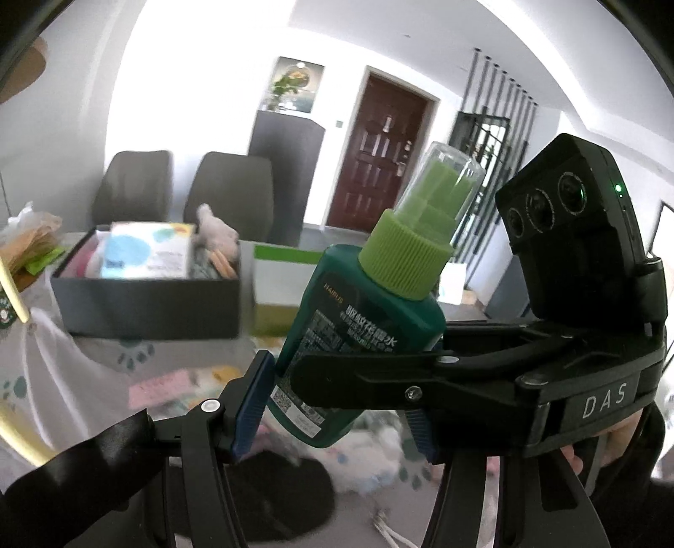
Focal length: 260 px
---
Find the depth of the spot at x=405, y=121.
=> 270.4 cm
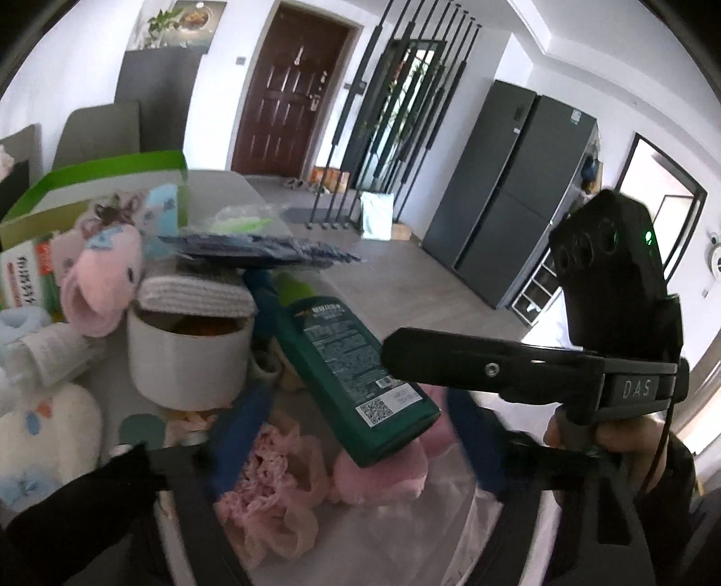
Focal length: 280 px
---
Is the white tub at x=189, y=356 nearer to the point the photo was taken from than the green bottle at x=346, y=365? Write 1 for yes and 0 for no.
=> 1
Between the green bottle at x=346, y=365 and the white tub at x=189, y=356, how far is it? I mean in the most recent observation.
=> 8.4 cm
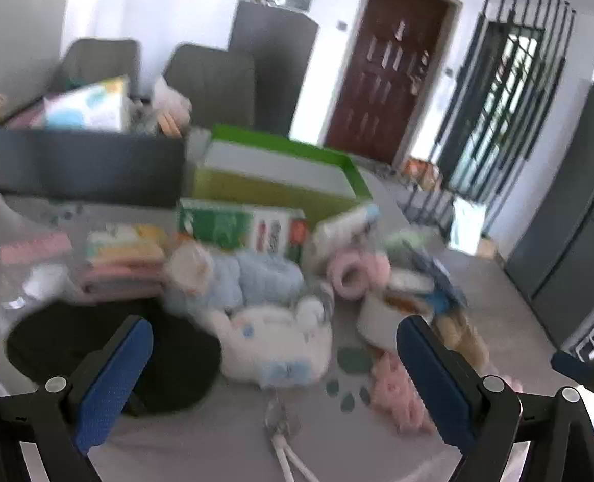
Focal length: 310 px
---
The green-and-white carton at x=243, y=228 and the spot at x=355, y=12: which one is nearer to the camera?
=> the green-and-white carton at x=243, y=228
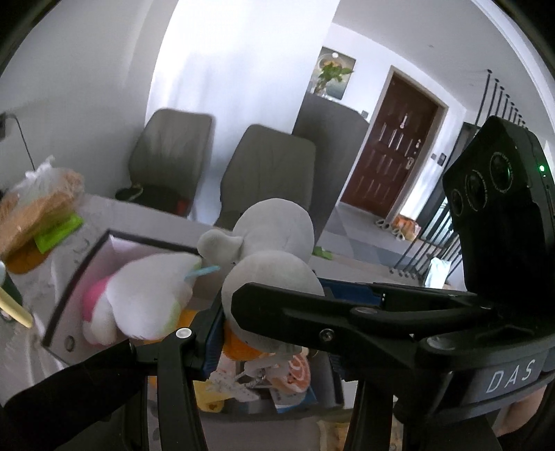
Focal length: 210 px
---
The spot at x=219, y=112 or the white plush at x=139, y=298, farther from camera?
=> the spot at x=219, y=112
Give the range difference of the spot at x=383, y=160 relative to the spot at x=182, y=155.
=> 150.9 cm
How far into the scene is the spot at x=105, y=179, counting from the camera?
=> 93.8 cm
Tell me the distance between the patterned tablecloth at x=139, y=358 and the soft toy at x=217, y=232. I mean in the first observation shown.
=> 23.9 cm
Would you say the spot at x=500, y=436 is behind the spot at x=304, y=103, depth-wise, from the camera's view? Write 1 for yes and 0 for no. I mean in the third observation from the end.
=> 0
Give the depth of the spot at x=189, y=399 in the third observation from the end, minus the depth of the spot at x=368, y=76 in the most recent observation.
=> -172.4 cm
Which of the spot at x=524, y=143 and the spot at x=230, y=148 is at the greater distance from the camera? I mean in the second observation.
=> the spot at x=230, y=148
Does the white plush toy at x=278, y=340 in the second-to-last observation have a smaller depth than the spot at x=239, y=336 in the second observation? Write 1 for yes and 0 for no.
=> 0
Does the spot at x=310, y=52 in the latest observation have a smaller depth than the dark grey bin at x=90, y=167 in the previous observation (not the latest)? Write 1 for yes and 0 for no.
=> 0
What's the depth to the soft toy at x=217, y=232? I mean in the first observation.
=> 39.4 cm
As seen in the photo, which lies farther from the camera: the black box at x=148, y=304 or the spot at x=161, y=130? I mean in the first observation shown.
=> the spot at x=161, y=130
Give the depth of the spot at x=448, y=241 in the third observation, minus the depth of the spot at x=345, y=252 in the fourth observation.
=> 31.4 cm
